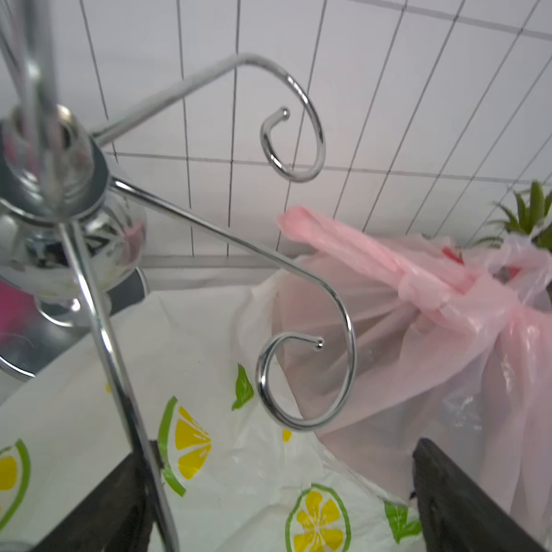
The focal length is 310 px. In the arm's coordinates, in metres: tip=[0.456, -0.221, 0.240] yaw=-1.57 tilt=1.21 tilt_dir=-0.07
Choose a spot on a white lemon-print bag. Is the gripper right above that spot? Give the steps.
White lemon-print bag: pixel (259, 489)
Going straight down, the gripper lands at: (224, 530)
Error right in the image ~ 0.029 m
Error up in the image ~ 0.028 m
Image right, in the arm's axes = (cos(yaw), sin(yaw)) = (cos(-1.57), sin(-1.57)) = (0.001, -1.000)
Image up, in the arm's axes = (-sin(yaw), cos(yaw)) = (1.000, 0.001)
Move = error right * image right + error up * image up = 0.029 * (0.001, -1.000) + 0.028 * (1.000, 0.001) = (0.028, -0.029) m
Goal = tip + move = (0.456, -0.221) + (0.028, -0.029) = (0.484, -0.250) m
Length of the move = sqrt(0.028**2 + (-0.029)**2) = 0.040 m
Lined up (within 0.02 m)? 0.040 >= 0.02, so no
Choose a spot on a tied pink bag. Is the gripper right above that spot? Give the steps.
Tied pink bag: pixel (483, 349)
Going straight down, the gripper lands at: (224, 530)
Error right in the image ~ 0.135 m
Error up in the image ~ 0.067 m
Image right, in the arm's axes = (cos(yaw), sin(yaw)) = (cos(-1.57), sin(-1.57)) = (0.001, -1.000)
Image up, in the arm's axes = (-sin(yaw), cos(yaw)) = (1.000, 0.001)
Move = error right * image right + error up * image up = 0.135 * (0.001, -1.000) + 0.067 * (1.000, 0.001) = (0.067, -0.135) m
Goal = tip + move = (0.456, -0.221) + (0.067, -0.135) = (0.523, -0.356) m
Length of the move = sqrt(0.067**2 + (-0.135)**2) = 0.151 m
Lined up (within 0.02 m)? 0.151 >= 0.02, so no
